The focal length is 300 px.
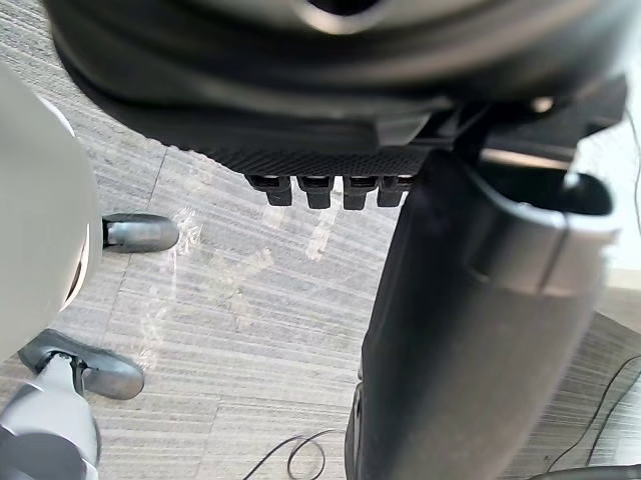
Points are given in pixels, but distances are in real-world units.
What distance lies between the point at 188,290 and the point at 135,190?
0.20 meters

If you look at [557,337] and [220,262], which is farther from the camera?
[220,262]

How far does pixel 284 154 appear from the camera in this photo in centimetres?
6.3

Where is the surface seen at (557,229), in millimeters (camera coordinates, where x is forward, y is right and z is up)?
(41, 30, 4)

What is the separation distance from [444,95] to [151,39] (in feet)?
0.13

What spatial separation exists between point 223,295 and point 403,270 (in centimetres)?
60.5

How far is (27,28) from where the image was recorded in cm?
43.0

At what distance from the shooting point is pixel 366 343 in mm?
73

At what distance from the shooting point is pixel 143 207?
1.733 ft

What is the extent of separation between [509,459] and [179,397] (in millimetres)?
683

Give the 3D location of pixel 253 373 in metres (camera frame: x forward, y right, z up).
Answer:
(0.657, -0.177, -0.259)

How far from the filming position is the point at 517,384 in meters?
0.05

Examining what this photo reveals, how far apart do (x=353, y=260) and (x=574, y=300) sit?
68.9 cm

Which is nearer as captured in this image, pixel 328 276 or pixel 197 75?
pixel 197 75

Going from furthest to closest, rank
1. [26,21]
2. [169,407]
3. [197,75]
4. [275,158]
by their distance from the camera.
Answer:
1. [169,407]
2. [26,21]
3. [275,158]
4. [197,75]

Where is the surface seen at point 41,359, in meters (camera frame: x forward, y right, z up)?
(0.473, -0.469, -0.166)

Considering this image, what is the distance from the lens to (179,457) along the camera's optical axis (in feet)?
2.00

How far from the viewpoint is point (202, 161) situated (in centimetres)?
56.0

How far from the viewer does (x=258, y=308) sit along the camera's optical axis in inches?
25.34

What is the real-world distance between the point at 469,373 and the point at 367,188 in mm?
71

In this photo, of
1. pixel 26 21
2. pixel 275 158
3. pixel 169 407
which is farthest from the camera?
pixel 169 407

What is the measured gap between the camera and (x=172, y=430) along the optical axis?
598mm

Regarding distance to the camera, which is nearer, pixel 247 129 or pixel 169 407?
pixel 247 129
